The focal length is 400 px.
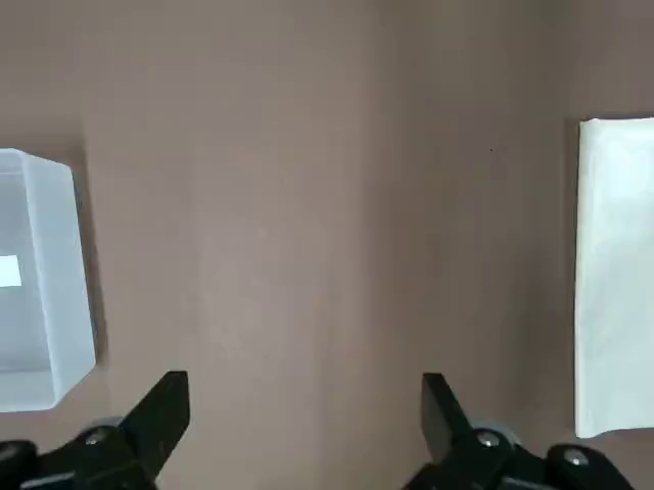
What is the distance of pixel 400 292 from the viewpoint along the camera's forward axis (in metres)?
0.585

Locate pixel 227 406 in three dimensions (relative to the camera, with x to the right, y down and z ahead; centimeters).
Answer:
(-15.5, 23.9, 60.3)

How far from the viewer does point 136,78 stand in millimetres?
547

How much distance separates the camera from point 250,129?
557 millimetres

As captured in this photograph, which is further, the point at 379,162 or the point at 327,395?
the point at 327,395

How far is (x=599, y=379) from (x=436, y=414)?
63.2 centimetres

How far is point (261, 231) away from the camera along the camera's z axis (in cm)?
57.3

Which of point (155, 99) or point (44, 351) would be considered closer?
point (155, 99)

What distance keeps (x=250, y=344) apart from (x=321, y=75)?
0.402m

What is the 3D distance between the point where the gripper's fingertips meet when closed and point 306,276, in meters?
0.426

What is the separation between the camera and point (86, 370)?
56.6cm

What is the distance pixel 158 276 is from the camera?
57.9 cm

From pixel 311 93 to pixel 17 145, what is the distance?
1.382ft

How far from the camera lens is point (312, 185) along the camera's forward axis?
0.567 meters

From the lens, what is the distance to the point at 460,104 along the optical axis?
1.824 ft

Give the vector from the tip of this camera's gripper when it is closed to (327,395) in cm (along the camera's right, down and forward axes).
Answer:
(0.6, 17.0, 44.6)

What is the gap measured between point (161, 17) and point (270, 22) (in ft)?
0.488

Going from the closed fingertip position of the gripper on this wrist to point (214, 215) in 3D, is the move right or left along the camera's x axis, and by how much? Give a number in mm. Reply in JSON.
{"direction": "left", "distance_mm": 157}

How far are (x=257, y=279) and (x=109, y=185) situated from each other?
0.817ft

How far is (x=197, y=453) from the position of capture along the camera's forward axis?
611 millimetres

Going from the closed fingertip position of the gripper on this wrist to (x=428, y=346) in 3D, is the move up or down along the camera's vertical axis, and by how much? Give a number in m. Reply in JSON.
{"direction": "down", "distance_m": 0.094}

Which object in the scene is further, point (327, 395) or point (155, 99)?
point (327, 395)

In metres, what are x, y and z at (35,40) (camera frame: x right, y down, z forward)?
(-0.403, -0.289, 0.541)

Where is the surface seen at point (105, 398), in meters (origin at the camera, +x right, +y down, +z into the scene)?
(-0.340, 0.226, 0.600)

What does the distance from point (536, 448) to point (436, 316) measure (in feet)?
0.885
